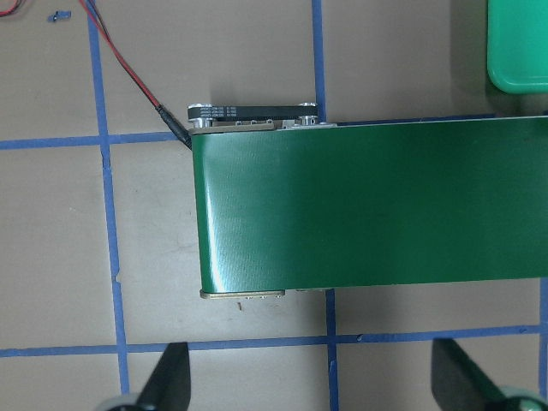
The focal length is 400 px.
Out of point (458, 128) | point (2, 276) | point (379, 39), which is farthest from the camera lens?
point (2, 276)

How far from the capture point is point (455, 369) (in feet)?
0.410

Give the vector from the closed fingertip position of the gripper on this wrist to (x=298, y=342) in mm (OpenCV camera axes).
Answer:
(13, 96, 291)

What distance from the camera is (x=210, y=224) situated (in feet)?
1.204

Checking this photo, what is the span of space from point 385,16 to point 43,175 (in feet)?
1.337

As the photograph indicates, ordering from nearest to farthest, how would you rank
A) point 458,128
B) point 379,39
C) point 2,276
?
point 458,128
point 379,39
point 2,276

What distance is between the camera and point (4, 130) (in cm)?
43.3

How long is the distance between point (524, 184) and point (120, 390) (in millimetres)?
480

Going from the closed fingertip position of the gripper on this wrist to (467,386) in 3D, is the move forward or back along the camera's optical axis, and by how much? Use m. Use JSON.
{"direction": "back", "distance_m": 0.043}

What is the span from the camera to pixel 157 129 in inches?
16.98

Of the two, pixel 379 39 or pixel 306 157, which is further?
pixel 379 39

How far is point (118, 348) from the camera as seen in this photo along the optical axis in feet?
1.493

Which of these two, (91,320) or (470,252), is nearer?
(470,252)

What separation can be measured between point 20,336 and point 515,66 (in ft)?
2.051

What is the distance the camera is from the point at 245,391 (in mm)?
458

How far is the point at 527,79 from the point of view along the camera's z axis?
0.410 meters

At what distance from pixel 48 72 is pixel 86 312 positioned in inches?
10.58

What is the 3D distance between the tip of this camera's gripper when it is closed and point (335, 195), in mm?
219

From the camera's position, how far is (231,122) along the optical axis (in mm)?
379

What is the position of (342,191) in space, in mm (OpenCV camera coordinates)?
(61, -14, 364)

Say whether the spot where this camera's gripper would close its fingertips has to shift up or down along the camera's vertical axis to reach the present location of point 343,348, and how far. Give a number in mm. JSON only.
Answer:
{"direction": "down", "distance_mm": 103}

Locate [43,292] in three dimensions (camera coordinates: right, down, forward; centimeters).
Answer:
(-26.5, 9.7, 45.0)

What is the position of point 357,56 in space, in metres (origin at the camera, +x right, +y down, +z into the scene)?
(0.086, -0.159, 0.422)

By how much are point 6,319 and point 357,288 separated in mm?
403

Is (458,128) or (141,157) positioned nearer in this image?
(458,128)

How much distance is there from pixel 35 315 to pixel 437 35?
0.542 meters

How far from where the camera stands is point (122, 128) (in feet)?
1.416
